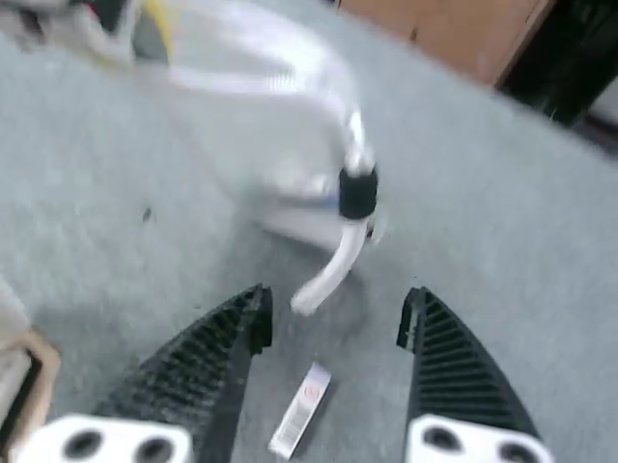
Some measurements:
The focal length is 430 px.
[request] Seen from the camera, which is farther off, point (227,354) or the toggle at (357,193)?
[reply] the toggle at (357,193)
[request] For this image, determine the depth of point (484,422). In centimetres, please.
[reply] approximately 8.2 cm
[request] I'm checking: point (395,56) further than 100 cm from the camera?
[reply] no
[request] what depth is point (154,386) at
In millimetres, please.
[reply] approximately 87 mm
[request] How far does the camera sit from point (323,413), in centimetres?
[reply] approximately 29.7 cm
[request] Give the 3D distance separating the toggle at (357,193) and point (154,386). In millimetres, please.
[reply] approximately 138 mm
